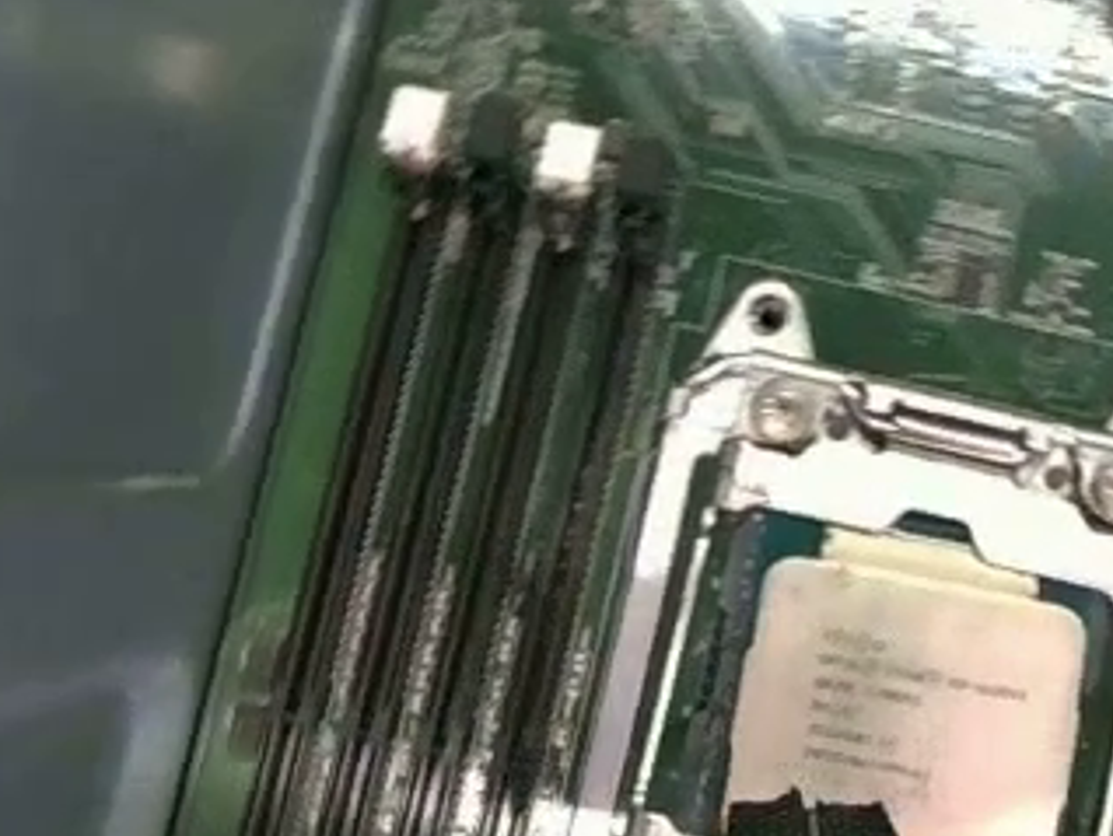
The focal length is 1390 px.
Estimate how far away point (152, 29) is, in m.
0.139
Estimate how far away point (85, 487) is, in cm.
14.8
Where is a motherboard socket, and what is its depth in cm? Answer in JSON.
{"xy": [915, 438], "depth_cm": 18.6}
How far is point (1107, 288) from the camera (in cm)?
19.3
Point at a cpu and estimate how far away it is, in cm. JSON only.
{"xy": [922, 704], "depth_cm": 18.0}
